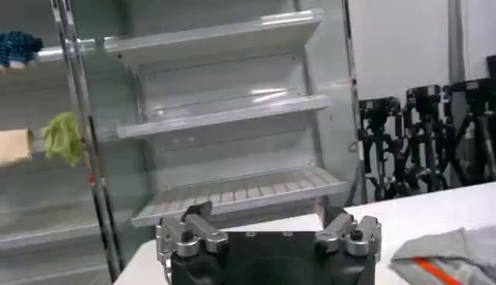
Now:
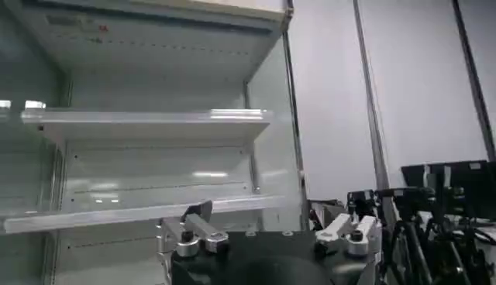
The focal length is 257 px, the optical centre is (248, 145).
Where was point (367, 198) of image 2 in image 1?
[430, 94]
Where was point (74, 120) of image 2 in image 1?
[142, 45]
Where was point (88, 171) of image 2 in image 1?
[162, 90]
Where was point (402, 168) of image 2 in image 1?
[488, 57]
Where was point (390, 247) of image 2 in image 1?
[453, 143]
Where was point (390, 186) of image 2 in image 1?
[467, 81]
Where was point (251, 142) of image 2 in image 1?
[302, 46]
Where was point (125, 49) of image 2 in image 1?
out of view
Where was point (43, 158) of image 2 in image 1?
[126, 82]
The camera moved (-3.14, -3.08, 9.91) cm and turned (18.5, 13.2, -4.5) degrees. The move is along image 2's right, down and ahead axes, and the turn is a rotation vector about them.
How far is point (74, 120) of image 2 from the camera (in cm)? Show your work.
Same point in image 1: (142, 45)
Lens distortion: small
Without the rotation = (142, 45) rotated by (-18.5, -13.2, 4.5) degrees = (82, 116)
Parallax in x = 82 - 74 = 8 px, too small to triangulate
Depth ≈ 87.8 cm
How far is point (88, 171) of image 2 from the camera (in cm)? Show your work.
Same point in image 1: (162, 90)
Lens distortion: small
Without the rotation = (162, 90) rotated by (-18.5, -13.2, 4.5) degrees = (94, 163)
Parallax in y = 163 - 171 = -8 px, too small to triangulate
Depth ≈ 115.6 cm
